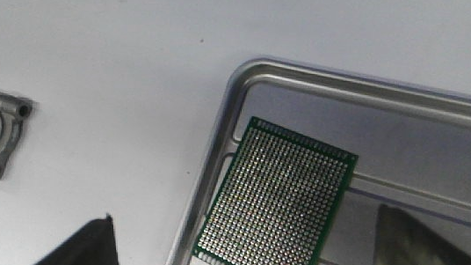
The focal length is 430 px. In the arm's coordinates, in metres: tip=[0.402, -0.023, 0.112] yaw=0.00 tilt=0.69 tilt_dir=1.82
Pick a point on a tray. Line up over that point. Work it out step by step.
Tray: pixel (439, 155)
Where the gripper would land: (291, 253)
Gap right in the image ≈ 0.075 m
Gap up in the image ≈ 0.043 m
Image right, in the arm's axes = (cos(yaw), sin(yaw)) = (cos(0.00), sin(0.00)) = (1.000, 0.000)
Image up, in the arm's axes = (-sin(yaw), cos(yaw)) = (0.000, 1.000)
Move = gap right * image right + gap up * image up = 0.075 * (1.000, 0.000) + 0.043 * (0.000, 1.000) = (0.075, 0.043) m
Target = tip + move = (0.402, -0.023) + (0.075, 0.043) = (0.477, 0.020) m
Distance to move = sqrt(0.075^2 + 0.043^2) = 0.086 m
Already lined up (within 0.02 m)? 0.086 >= 0.02, so no
